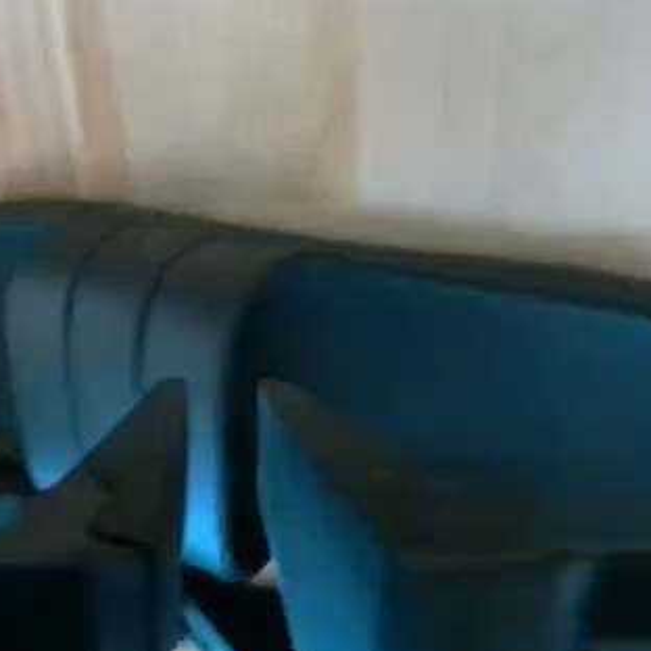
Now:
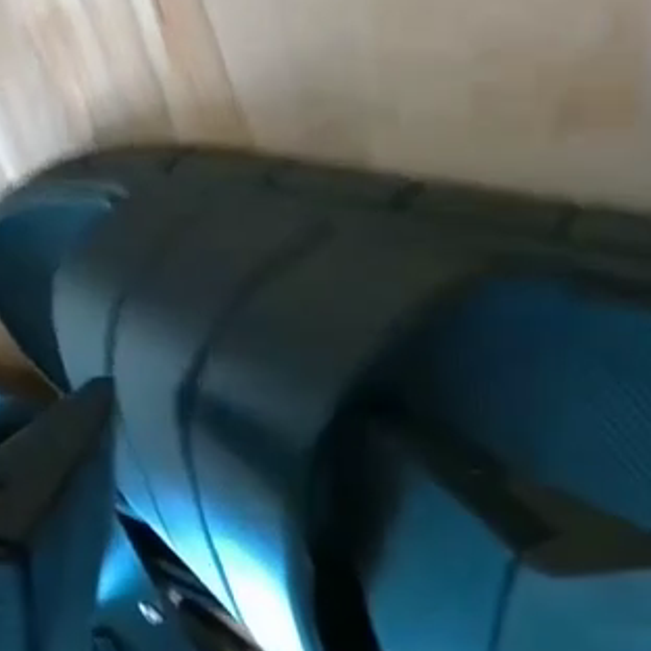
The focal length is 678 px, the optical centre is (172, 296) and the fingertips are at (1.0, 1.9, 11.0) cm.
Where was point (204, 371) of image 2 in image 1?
[149, 319]
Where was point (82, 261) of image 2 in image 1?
[35, 264]
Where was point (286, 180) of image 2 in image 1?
[166, 221]
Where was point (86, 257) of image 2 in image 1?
[38, 262]
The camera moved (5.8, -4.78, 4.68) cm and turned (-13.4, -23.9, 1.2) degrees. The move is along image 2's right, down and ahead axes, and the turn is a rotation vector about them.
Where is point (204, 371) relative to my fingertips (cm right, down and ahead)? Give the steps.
Match in image 1: (149, 319)
Lens distortion: small
With the camera's turn undone = (149, 319) rotated by (13.4, 23.9, -1.2) degrees = (448, 149)
Shift in x = 448 - 204 = 244 px
Pixels from centre = 448 - 172 = 276 px
Depth = (focal length × move right - pixels from centre × move ahead) / shift = (678 × 5.8 - 276 × 4.68) / 244 = (3932.4 - 1291.68) / 244 = 2640.72 / 244 = 10.8 cm
Right of the camera = (x - centre x) × depth / focal length = (204 - 172) × 10.8 / 678 = 0.5 cm
Down from the camera = (y - centre y) × depth / focal length = (371 - 296) × 10.8 / 678 = 1.2 cm
From the fingertips = (right, down, depth) - fingertips = (0.5, 1.2, 10.8) - (1.0, 1.9, 11.0) = (-0.5, -0.7, -0.2) cm
Between the fingers? yes
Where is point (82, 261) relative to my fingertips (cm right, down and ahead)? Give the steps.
Match in image 1: (35, 264)
Lens distortion: small
With the camera's turn undone = (35, 264) rotated by (13.4, 23.9, -1.2) degrees = (321, 97)
Shift in x = 321 - 82 = 239 px
Pixels from centre = 321 - 172 = 149 px
Depth = (focal length × move right - pixels from centre × move ahead) / shift = (678 × 5.8 - 149 × 4.68) / 239 = (3932.4 - 697.32) / 239 = 3235.08 / 239 = 13.5 cm
Right of the camera = (x - centre x) × depth / focal length = (82 - 172) × 13.5 / 678 = -1.8 cm
Down from the camera = (y - centre y) × depth / focal length = (261 - 296) × 13.5 / 678 = -0.7 cm
From the fingertips = (right, down, depth) - fingertips = (-1.8, -0.7, 13.5) - (1.0, 1.9, 11.0) = (-2.8, -2.6, 2.5) cm
Between the fingers? no
